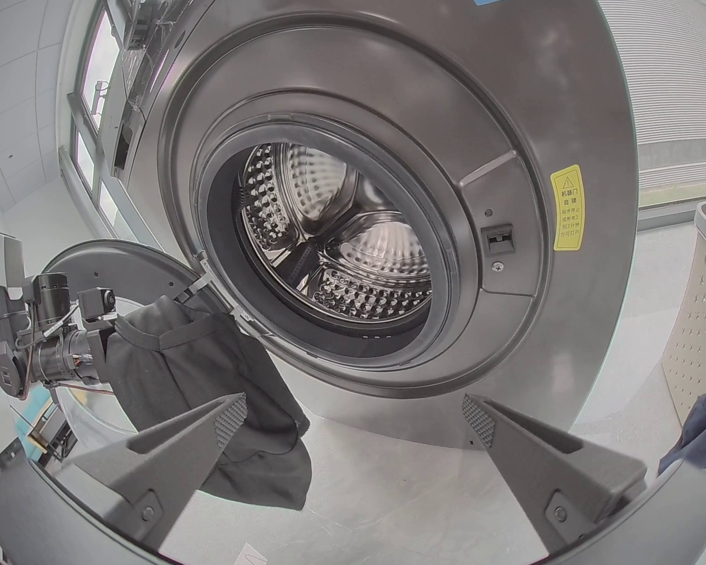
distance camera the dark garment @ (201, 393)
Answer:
173 mm
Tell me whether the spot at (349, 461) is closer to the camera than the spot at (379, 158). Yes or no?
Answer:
No
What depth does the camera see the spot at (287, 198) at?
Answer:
539 mm
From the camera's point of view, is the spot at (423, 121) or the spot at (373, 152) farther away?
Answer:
The spot at (373, 152)
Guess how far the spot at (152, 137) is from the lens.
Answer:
194 mm
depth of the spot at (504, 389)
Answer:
222 mm
